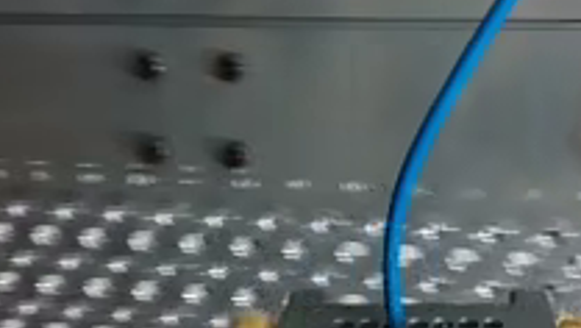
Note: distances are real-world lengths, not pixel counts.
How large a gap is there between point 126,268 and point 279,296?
6.1 cm

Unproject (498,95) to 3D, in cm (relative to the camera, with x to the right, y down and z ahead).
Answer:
(6.8, -2.2, 26.8)

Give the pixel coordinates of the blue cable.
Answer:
[443, 104]

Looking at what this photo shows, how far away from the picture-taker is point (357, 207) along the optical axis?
11.51 inches

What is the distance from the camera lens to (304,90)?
0.950ft

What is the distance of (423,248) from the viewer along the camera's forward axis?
0.29 metres

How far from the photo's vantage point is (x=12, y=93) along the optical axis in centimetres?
32.7

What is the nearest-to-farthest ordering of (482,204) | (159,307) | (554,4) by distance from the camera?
(554,4)
(482,204)
(159,307)

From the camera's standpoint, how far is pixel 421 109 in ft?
0.91

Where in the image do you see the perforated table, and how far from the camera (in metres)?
[26,284], 0.344 metres

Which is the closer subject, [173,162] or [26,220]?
[173,162]

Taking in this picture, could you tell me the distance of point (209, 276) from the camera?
0.32 metres

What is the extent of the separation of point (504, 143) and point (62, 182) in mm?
165

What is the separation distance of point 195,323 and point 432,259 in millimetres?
96

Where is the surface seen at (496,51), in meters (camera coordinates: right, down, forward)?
(0.066, -0.036, 0.266)

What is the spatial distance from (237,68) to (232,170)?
0.04m

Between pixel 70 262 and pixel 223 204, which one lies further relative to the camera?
pixel 70 262

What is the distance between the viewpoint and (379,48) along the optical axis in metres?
0.28

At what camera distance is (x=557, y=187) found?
0.27 meters
